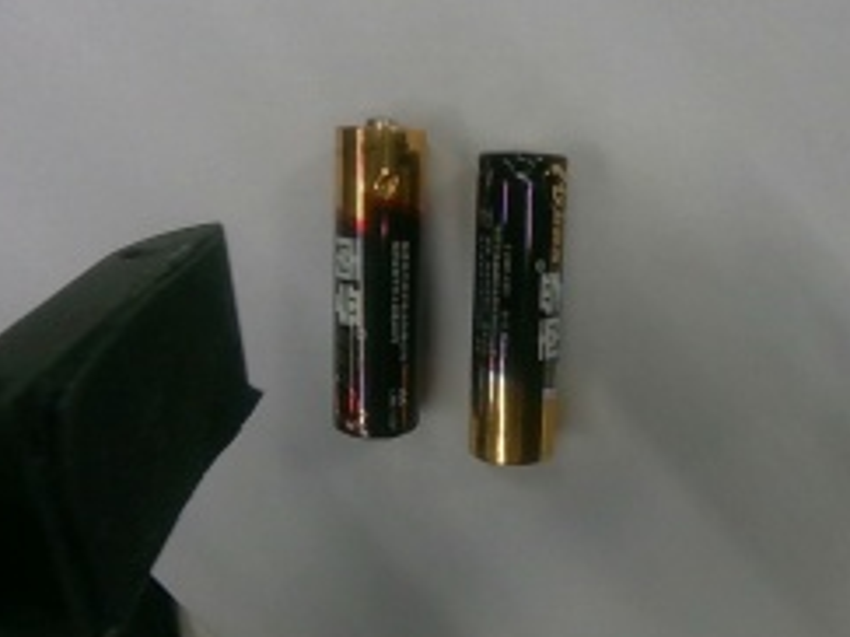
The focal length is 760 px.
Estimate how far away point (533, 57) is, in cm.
12.4
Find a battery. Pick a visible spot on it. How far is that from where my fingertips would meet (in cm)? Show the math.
Where the fingertips would meet: at (594, 313), depth ≈ 11.2 cm
Battery: at (522, 176), depth ≈ 11.5 cm
Forward = object depth − fingertip depth = 11.5 − 11.2 = 0.3 cm
Right of the fingertips ≈ -1.0 cm
Down from the fingertips ≈ -2.0 cm
Total distance = √(forward² + right² + down²) = √(0.3² + (-1.0)² + (-2.0)²) = 2.3 cm
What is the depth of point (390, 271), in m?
0.118
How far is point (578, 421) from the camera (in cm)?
13.1
